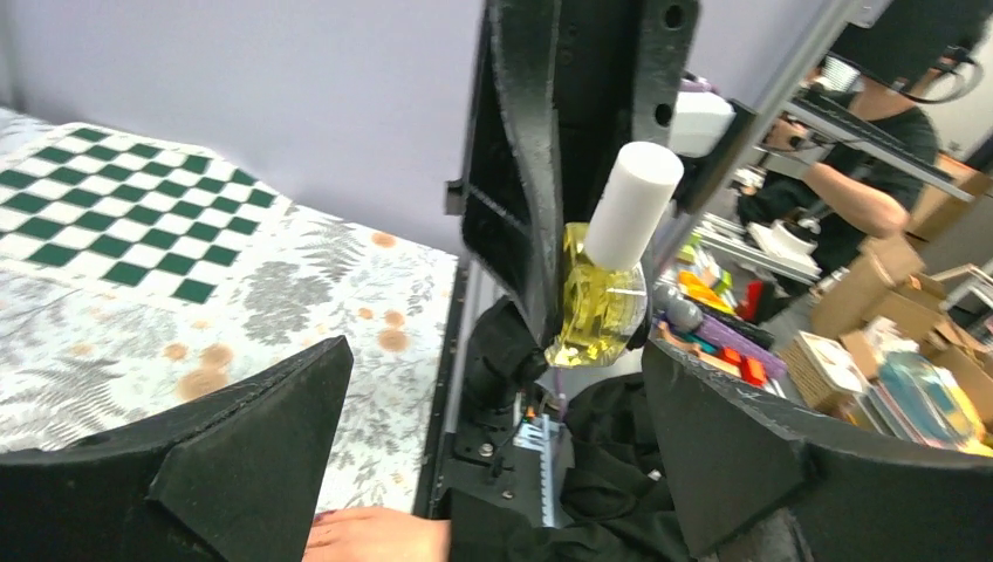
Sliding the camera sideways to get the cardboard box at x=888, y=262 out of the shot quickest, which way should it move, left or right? Left.
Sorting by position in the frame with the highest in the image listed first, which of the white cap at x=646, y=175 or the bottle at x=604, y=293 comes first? The white cap.
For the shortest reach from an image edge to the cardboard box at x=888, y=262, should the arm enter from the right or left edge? Right.
